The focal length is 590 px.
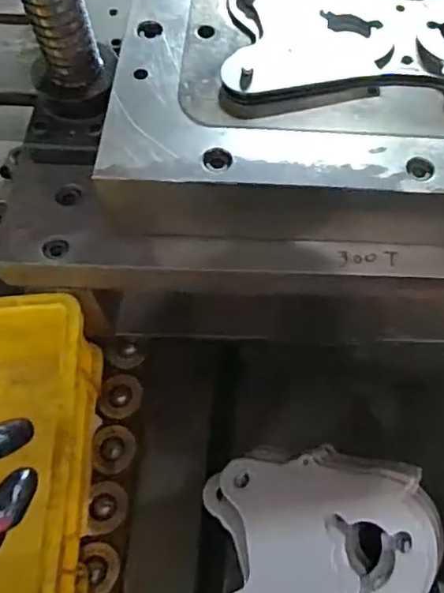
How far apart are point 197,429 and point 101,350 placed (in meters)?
0.132

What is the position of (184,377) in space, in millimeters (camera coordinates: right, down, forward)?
(-35, 78, 635)

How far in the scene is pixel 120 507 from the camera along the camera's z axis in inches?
24.98

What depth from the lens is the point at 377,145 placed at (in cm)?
42.4

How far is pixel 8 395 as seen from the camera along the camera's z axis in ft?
2.282

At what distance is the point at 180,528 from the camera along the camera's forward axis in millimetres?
614

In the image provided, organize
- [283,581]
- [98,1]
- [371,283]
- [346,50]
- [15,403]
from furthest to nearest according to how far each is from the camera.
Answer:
1. [15,403]
2. [98,1]
3. [371,283]
4. [346,50]
5. [283,581]

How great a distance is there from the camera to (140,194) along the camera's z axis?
1.599 ft

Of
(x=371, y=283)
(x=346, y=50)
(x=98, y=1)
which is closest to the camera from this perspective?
(x=346, y=50)

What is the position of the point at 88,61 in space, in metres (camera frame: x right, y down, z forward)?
(-0.111, -0.199, 0.497)

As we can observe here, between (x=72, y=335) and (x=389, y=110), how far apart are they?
1.074ft

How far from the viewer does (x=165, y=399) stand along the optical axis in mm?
634

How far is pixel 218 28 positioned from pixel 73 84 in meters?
0.133

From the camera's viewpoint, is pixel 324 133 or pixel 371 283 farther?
pixel 371 283

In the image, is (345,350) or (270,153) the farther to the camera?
(345,350)

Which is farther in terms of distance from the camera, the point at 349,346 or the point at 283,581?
the point at 349,346

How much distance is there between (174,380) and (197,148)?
27.8 centimetres

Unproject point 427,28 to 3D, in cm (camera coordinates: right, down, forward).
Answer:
(17.7, -23.2, 46.6)

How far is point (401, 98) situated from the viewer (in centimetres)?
44.2

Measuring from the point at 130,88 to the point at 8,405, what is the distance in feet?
1.299

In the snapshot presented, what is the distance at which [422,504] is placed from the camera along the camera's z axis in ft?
1.399

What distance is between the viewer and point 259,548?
0.422 m

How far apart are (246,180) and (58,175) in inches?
7.13
